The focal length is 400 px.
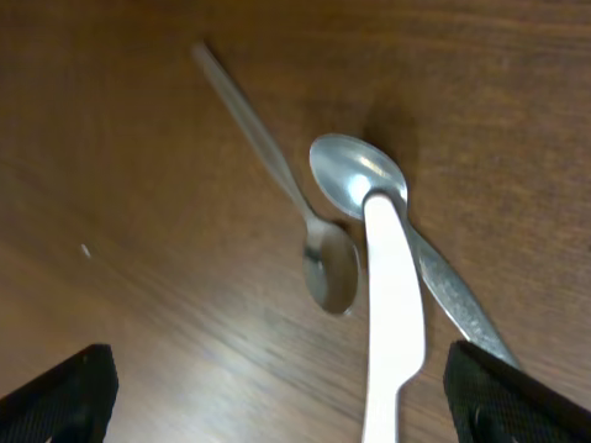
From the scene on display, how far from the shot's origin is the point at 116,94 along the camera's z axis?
222 mm

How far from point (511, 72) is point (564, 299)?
0.08 metres

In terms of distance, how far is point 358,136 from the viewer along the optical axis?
0.16 metres

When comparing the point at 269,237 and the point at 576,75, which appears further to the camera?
the point at 269,237

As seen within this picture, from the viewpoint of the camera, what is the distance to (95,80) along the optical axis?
229mm

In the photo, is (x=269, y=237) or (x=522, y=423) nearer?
(x=522, y=423)

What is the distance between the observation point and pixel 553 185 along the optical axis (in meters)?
0.13

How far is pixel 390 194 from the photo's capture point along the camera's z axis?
15.7 cm

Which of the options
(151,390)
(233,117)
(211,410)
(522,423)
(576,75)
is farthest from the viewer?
(151,390)

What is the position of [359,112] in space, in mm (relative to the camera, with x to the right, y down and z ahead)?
(25, -43, 160)

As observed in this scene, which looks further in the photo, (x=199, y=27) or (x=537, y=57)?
(x=199, y=27)

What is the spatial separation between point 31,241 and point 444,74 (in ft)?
0.98

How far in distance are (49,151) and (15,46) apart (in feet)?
0.24

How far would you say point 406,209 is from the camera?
15.8 cm

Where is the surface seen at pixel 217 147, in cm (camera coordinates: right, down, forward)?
(-3.8, -3.6, 19.5)

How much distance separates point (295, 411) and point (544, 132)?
16.4cm

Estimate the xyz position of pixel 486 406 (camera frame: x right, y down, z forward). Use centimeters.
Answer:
(3.7, 3.6, 7.9)

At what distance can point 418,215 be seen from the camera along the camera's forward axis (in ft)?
0.51

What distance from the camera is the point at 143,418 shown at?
10.35 inches

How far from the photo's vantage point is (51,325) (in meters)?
0.30

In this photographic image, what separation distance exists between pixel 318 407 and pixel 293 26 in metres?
0.17

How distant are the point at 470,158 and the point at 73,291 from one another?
0.869 ft

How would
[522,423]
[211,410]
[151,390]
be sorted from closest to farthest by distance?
[522,423], [211,410], [151,390]
